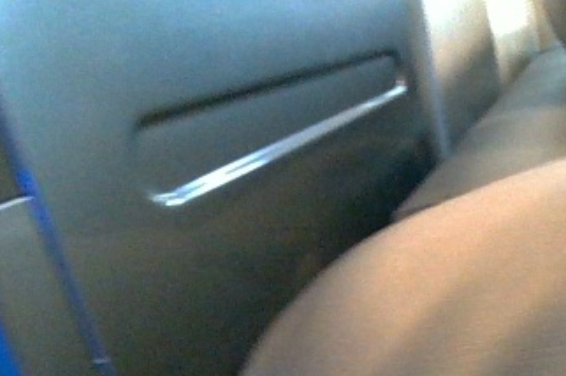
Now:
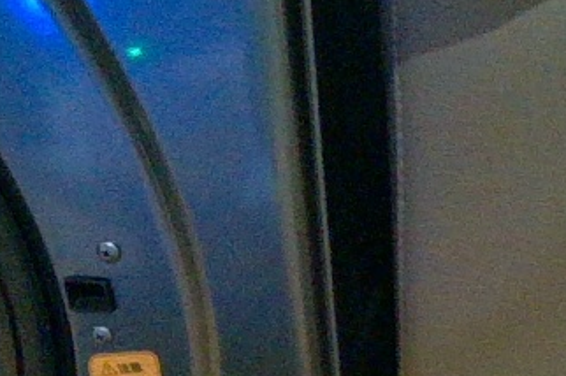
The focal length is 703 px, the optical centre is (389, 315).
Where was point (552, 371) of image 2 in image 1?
out of view
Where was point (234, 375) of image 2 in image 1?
out of view
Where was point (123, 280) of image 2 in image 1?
out of view
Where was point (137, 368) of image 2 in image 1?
out of view
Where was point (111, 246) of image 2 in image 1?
out of view
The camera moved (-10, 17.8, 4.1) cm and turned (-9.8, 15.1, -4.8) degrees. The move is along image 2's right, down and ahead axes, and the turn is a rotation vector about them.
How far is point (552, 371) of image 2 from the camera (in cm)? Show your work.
In image 1: out of view, so can't triangulate
Depth ≈ 27.6 cm
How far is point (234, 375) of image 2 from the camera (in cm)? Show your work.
In image 1: out of view, so can't triangulate
Depth ≈ 27.8 cm
